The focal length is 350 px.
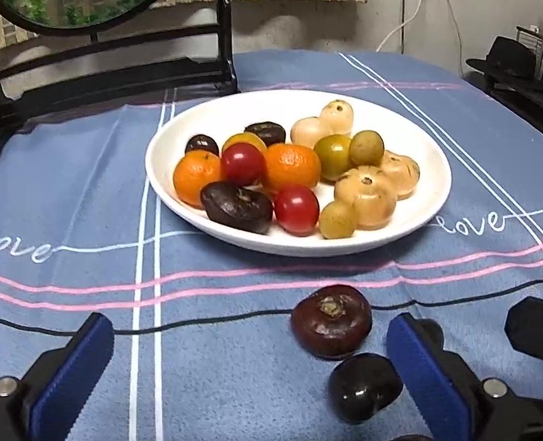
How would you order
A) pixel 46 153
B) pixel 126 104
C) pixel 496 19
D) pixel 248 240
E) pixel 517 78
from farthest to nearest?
pixel 496 19 > pixel 517 78 > pixel 126 104 > pixel 46 153 > pixel 248 240

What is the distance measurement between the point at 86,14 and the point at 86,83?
0.097 metres

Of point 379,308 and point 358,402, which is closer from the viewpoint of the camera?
point 358,402

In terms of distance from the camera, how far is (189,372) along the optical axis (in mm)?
161

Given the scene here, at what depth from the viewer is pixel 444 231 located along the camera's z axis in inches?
9.57

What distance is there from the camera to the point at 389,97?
0.424 metres

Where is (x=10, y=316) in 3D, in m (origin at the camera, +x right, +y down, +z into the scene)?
(-0.167, 0.063, 0.170)

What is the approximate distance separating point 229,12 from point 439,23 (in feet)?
3.439

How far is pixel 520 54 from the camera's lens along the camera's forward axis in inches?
34.14

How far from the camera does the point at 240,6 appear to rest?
3.013ft

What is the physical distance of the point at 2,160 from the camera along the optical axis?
328 mm

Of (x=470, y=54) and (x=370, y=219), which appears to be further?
(x=470, y=54)

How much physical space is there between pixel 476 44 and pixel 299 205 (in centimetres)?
136.5

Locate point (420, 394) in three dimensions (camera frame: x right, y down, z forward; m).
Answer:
(0.045, 0.051, 0.086)

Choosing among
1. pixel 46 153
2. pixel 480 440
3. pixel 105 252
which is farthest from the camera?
pixel 46 153

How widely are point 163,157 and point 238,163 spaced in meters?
0.090

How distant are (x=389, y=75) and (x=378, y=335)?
43.7cm

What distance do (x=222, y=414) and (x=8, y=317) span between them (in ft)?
0.497

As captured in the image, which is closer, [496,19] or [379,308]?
[379,308]

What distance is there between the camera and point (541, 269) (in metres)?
0.204

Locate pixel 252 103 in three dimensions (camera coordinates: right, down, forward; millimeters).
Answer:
(-20, -129, 364)

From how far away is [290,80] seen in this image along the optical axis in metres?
0.473

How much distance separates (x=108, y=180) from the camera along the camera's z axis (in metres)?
0.291
